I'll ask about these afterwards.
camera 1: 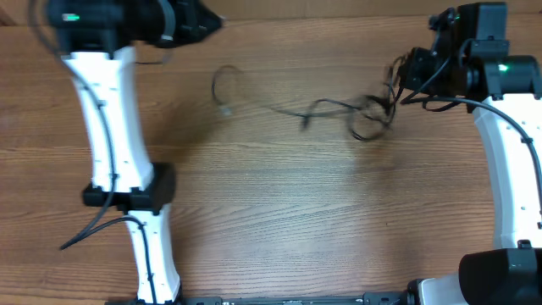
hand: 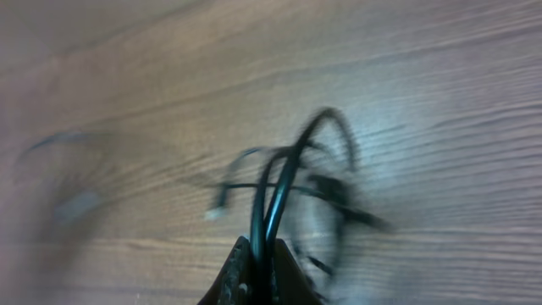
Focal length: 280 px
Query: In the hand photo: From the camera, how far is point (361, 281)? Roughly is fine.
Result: 0.32 m
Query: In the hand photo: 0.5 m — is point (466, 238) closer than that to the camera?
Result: yes
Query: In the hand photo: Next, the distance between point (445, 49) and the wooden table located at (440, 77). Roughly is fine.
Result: 0.03 m
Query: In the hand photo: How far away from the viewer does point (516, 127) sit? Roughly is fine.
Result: 0.29 m
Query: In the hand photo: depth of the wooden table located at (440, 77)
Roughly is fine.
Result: 0.32 m
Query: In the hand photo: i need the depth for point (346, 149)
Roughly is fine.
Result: 0.34 m
